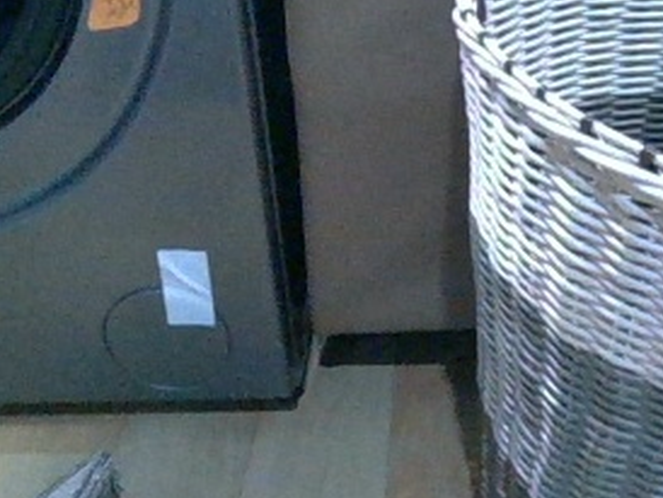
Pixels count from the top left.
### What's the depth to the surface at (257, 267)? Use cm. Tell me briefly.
The range from the camera to the surface at (257, 267) is 83 centimetres.

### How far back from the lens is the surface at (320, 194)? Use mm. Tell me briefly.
From the lens, the surface at (320, 194) is about 833 millimetres away.

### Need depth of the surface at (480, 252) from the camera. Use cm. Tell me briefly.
The distance between the lens and the surface at (480, 252) is 57 centimetres.

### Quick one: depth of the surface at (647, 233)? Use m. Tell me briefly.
In this image, the depth of the surface at (647, 233) is roughly 0.43 metres.

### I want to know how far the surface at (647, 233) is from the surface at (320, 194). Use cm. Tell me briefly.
Measured point to point, the surface at (647, 233) and the surface at (320, 194) are 43 centimetres apart.

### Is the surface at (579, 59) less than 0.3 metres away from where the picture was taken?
No.

